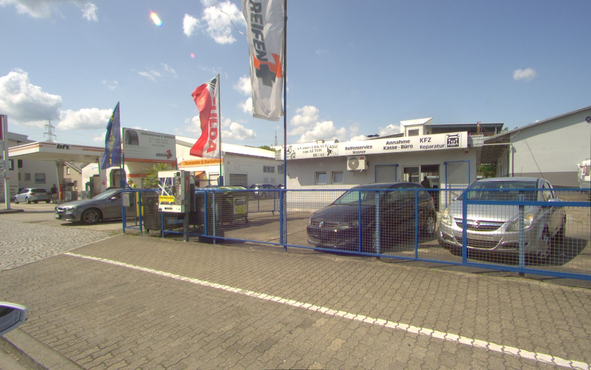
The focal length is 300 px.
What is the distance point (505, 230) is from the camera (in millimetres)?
5024

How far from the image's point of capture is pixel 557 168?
26067 millimetres

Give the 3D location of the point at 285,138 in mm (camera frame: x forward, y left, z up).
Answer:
(6268, 223, 1044)

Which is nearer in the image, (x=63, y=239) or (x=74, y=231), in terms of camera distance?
(x=63, y=239)

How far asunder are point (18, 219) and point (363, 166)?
16445 mm

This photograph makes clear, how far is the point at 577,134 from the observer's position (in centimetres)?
2532

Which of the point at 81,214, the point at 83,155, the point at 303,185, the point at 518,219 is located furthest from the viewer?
the point at 83,155

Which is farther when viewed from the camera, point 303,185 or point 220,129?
point 303,185

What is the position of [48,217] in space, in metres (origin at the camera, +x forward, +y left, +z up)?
(15.21, 12.44, -1.29)

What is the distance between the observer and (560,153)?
1021 inches

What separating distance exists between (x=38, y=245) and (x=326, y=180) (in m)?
13.2

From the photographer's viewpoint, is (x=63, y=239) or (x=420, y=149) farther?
(x=420, y=149)

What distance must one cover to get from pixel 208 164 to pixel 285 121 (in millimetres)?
26596

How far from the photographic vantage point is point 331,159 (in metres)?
15.9

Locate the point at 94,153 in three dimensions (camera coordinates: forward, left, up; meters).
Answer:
(27.12, 18.11, 3.20)

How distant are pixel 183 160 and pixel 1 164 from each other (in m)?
15.0

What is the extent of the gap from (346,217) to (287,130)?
82.3 inches

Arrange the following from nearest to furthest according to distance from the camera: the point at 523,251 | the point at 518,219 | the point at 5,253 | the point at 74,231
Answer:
the point at 523,251 < the point at 518,219 < the point at 5,253 < the point at 74,231

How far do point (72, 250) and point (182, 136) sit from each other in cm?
3730

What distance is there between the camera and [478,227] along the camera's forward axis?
5.04 meters

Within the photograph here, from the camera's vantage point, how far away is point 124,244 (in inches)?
299

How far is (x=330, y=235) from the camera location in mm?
5733

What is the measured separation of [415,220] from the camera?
4853 mm
